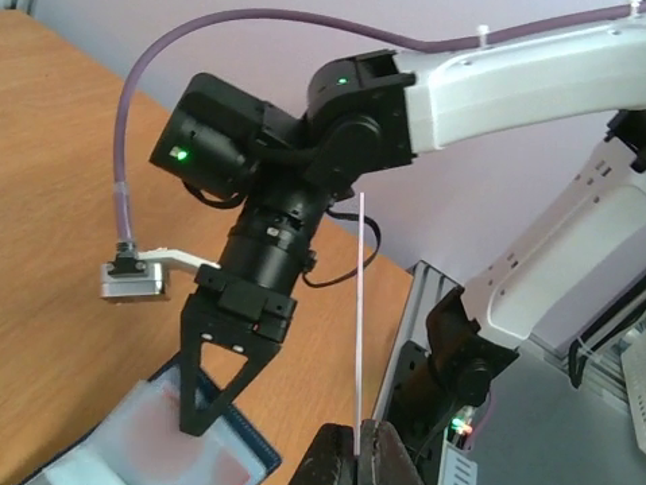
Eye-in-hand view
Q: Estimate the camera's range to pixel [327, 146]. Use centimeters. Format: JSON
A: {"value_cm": 32.6}
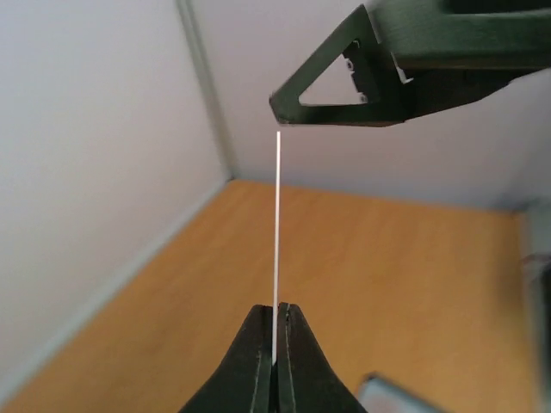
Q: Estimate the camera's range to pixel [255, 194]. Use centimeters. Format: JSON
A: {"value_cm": 89.2}
